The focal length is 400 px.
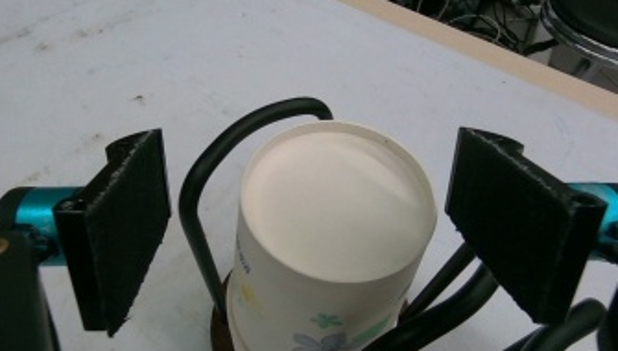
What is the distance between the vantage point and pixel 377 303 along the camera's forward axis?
4.00 inches

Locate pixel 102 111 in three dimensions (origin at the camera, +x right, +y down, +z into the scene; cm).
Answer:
(-16.8, -5.2, 31.2)

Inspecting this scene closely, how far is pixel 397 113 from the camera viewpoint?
33.8 cm

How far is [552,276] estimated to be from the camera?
0.254ft

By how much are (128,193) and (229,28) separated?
1.167ft

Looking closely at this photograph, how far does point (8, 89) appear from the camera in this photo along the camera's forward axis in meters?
0.319

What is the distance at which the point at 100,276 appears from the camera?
6.8 cm

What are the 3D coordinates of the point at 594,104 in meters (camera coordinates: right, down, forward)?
(0.255, -0.064, 0.379)

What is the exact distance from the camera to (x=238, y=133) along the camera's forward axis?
122mm

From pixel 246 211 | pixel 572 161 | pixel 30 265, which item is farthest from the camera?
pixel 572 161

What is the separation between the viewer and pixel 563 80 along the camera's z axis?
40.4 centimetres

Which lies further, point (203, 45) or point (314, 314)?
point (203, 45)

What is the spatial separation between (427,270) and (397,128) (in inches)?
4.83

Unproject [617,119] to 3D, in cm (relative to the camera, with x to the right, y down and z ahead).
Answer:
(26.4, -4.9, 36.6)

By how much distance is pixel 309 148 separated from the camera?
12.7 centimetres

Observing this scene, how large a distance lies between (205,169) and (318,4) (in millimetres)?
376

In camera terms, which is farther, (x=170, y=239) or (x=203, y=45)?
(x=203, y=45)

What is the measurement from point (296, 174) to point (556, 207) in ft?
0.215

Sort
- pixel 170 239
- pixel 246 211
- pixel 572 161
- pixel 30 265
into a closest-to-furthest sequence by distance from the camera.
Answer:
1. pixel 30 265
2. pixel 246 211
3. pixel 170 239
4. pixel 572 161

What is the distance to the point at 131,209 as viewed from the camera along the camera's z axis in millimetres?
83

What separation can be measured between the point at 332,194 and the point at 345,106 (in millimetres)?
232

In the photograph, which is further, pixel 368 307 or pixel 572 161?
pixel 572 161

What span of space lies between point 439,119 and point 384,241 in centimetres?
25.3
